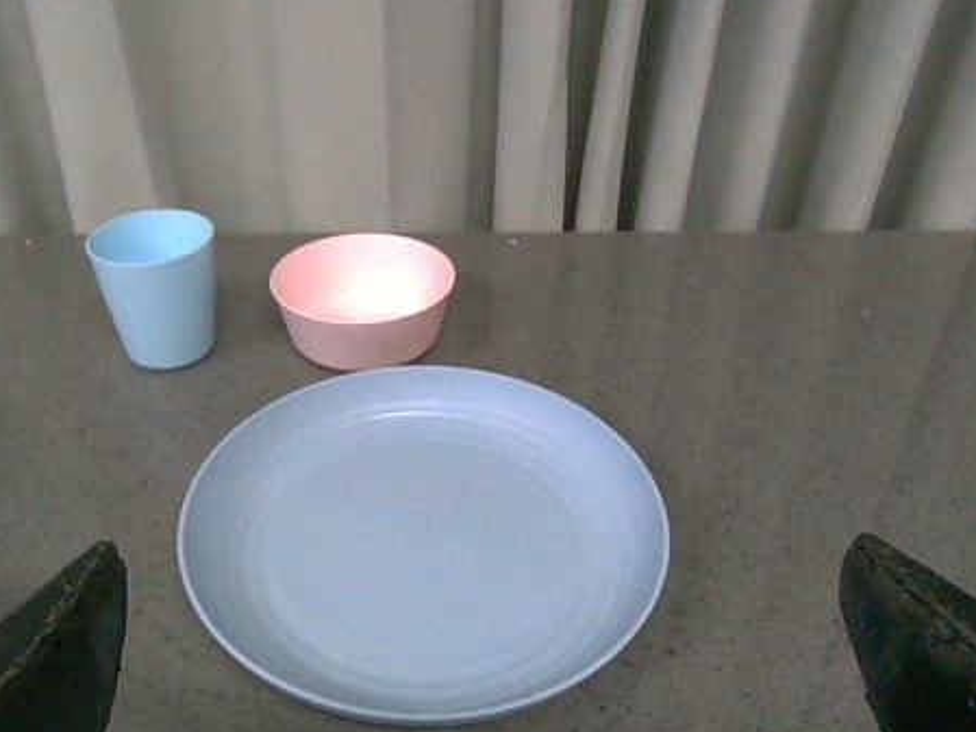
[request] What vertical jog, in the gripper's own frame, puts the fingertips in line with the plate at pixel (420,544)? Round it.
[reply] down: 0.20 m
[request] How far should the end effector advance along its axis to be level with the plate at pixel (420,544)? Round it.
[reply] 0.23 m
